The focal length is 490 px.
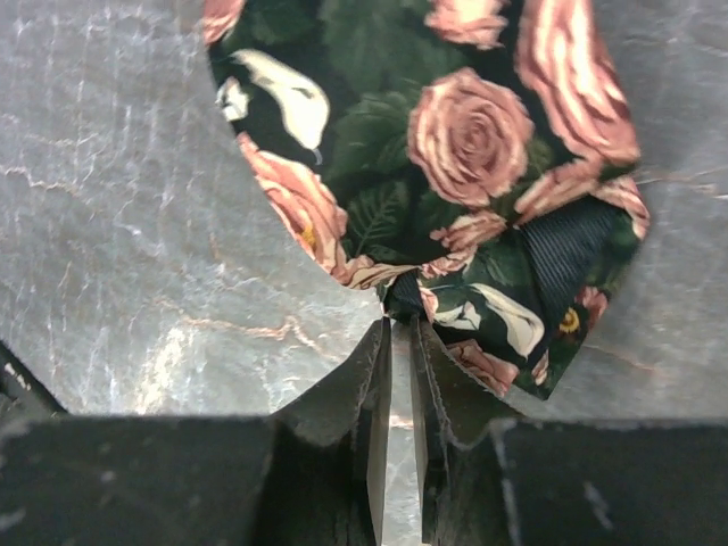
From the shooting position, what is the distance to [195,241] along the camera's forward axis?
0.615 ft

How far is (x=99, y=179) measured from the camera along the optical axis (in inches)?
8.06

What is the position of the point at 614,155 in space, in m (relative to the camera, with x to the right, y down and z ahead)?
(0.046, -0.022, 0.086)

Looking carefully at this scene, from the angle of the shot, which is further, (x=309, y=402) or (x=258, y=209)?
(x=258, y=209)

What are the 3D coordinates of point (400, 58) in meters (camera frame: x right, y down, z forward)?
(0.007, -0.037, 0.084)

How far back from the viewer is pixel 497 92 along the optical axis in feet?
0.273

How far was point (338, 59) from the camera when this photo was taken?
0.087 metres

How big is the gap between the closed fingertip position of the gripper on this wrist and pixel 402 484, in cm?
5.5

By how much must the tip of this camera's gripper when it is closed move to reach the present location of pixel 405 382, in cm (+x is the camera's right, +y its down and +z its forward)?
(0.2, 1.8, 0.9)

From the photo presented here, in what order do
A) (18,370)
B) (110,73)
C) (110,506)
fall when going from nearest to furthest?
(110,506) → (110,73) → (18,370)

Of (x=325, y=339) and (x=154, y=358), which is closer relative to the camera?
(x=325, y=339)

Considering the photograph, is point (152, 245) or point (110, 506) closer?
point (110, 506)

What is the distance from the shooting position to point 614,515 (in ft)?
0.094

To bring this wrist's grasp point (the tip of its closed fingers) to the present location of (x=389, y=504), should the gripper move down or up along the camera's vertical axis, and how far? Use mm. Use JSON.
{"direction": "down", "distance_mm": 61}

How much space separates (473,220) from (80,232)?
183 millimetres

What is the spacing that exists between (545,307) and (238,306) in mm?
110

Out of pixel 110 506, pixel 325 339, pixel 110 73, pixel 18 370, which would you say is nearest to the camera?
pixel 110 506

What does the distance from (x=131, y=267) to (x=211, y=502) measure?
19.1cm

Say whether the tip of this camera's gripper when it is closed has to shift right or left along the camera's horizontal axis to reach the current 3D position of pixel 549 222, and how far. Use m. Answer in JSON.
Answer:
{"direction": "right", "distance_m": 0.034}

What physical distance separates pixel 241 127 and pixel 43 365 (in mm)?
199

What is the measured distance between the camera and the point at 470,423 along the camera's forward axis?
73 millimetres

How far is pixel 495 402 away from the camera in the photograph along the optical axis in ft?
0.274

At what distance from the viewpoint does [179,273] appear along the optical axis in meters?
0.193

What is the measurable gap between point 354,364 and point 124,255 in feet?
0.451

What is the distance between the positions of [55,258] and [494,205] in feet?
0.671

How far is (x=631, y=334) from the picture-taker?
0.413 ft

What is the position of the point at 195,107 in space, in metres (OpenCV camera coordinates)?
(-0.059, -0.059, 0.179)
